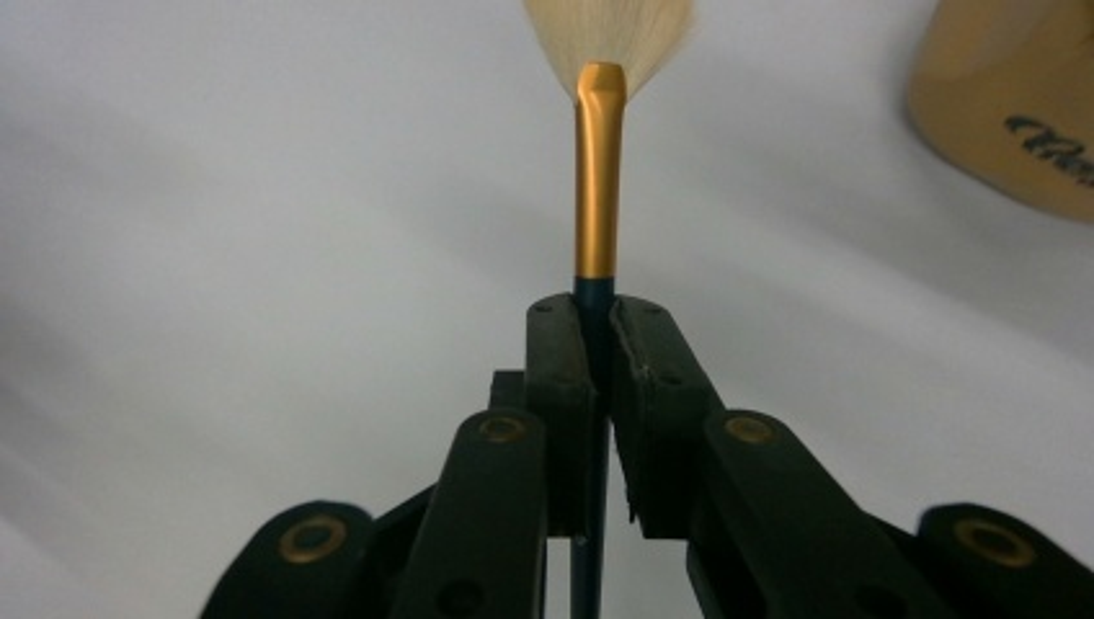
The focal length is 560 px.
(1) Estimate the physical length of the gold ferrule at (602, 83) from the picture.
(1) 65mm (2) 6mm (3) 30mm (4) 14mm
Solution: 3
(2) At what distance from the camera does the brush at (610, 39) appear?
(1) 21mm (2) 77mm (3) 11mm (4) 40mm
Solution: 2
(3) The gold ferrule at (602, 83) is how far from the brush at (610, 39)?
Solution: 6mm
